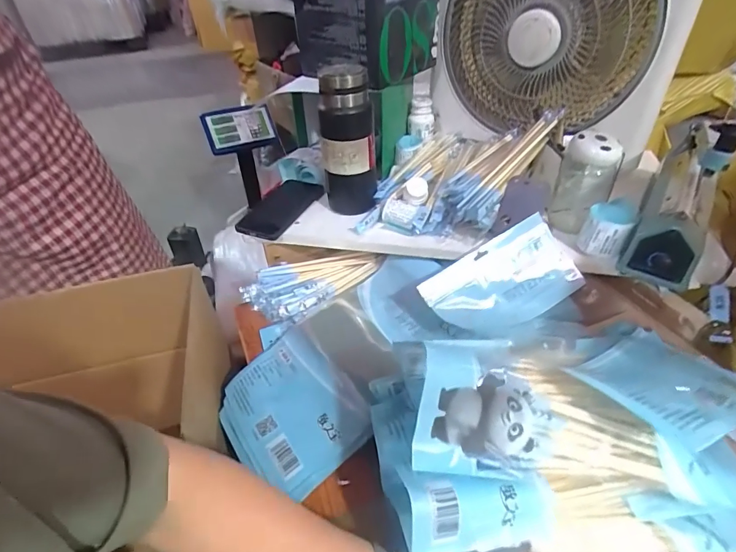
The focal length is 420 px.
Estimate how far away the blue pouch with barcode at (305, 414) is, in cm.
54.5
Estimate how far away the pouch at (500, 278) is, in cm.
56.6
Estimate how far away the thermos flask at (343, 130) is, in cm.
64.3
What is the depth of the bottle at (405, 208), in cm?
65.4
